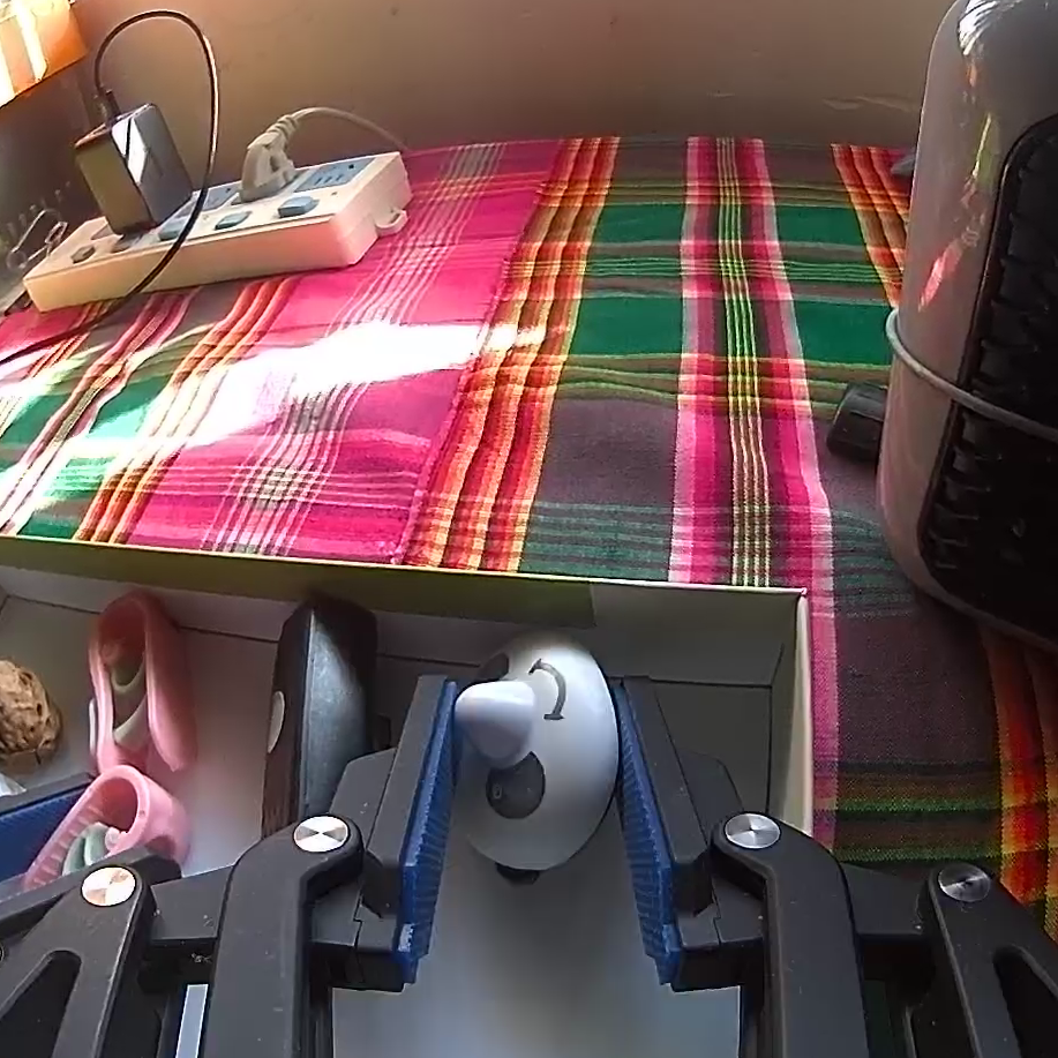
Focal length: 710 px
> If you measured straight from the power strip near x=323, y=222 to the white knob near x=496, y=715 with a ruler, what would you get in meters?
About 0.248 meters.
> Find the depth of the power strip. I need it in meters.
About 0.280 meters.
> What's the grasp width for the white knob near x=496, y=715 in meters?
About 0.012 meters.
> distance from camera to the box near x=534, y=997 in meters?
About 0.106 meters.
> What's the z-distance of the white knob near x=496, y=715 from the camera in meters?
About 0.109 meters.
